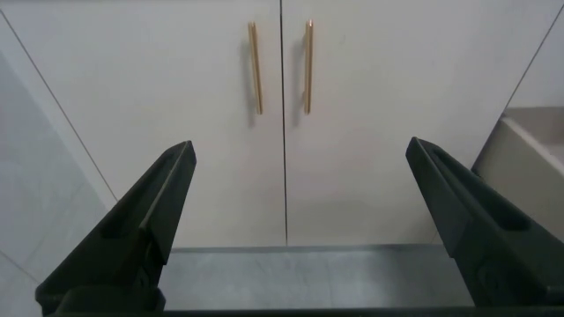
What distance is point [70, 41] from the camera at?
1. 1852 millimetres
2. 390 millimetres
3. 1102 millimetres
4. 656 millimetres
2
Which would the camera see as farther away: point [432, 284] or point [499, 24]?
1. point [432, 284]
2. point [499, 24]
1
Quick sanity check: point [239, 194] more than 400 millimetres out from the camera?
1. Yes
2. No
1
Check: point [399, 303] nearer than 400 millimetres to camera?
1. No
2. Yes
1
